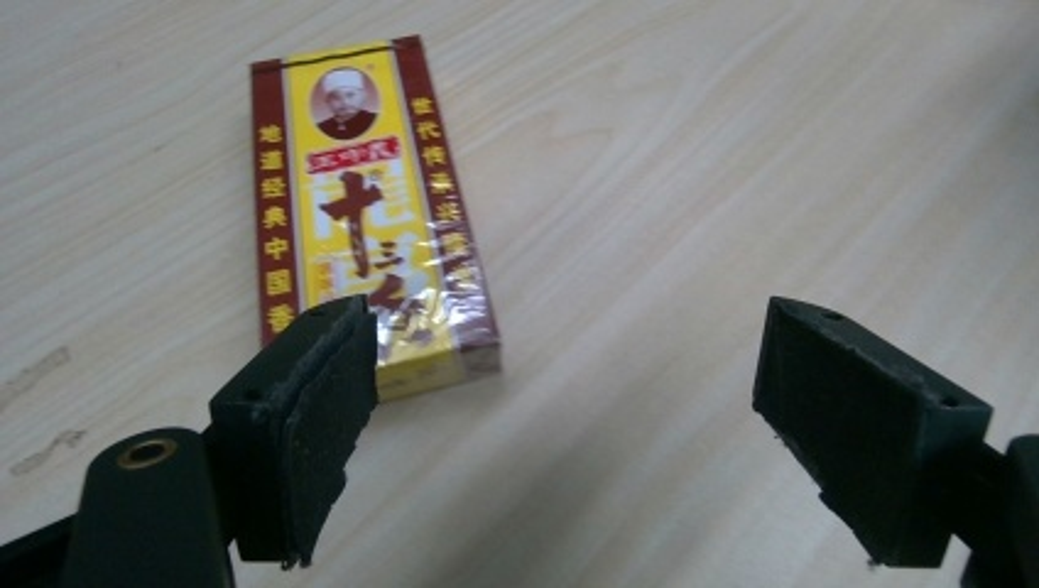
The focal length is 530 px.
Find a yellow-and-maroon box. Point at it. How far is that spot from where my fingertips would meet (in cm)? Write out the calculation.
Where the fingertips would meet: pixel (565, 329), depth ≈ 11.4 cm
Yellow-and-maroon box: pixel (361, 221), depth ≈ 15.0 cm
Ahead = object depth − fingertip depth = 15.0 − 11.4 = 3.6 cm
Right of the fingertips ≈ -5.4 cm
Down from the fingertips ≈ -2.8 cm
Straight-line distance = √(ahead² + right² + down²) = √(3.6² + (-5.4)² + (-2.8)²) = 7.1 cm
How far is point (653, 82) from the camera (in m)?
0.210
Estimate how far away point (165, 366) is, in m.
0.156
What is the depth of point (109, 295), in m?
0.166
